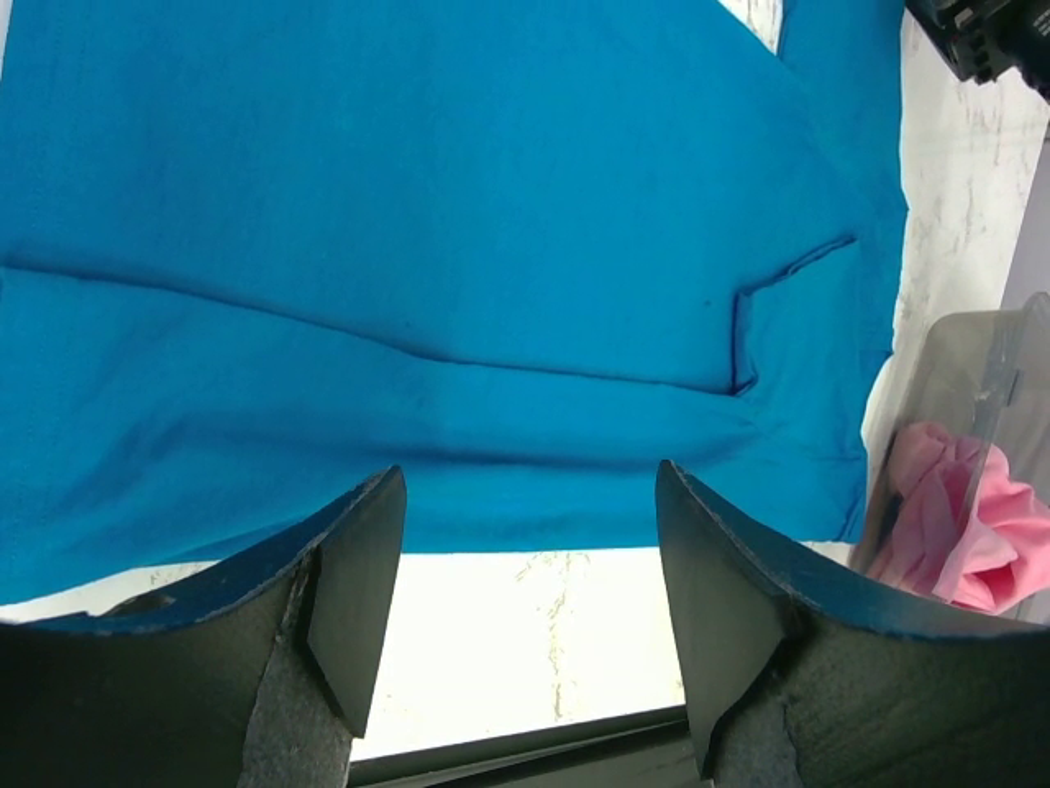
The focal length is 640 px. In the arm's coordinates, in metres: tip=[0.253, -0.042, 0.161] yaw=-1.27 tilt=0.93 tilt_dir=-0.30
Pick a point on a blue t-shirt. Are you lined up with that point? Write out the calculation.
Blue t-shirt: at (519, 250)
Where the gripper would land if lowered vertically: (314, 399)
Gap right in the image ≈ 0.107 m
Gap up in the image ≈ 0.064 m
Image right, in the arm's axes = (cos(yaw), sin(yaw)) = (cos(-1.27), sin(-1.27)) = (0.296, -0.955)
Image up, in the arm's axes = (-sin(yaw), cos(yaw)) = (0.955, 0.296)
Move = gap right × image right + gap up × image up = 0.107 × (0.296, -0.955) + 0.064 × (0.955, 0.296) = (0.093, -0.083) m
New position = tip + move = (0.253, -0.042) + (0.093, -0.083) = (0.346, -0.125) m
Distance to move = √(0.093² + (-0.083)²) = 0.125 m
Lined up (within 0.02 m)? 0.125 ≥ 0.02, so no
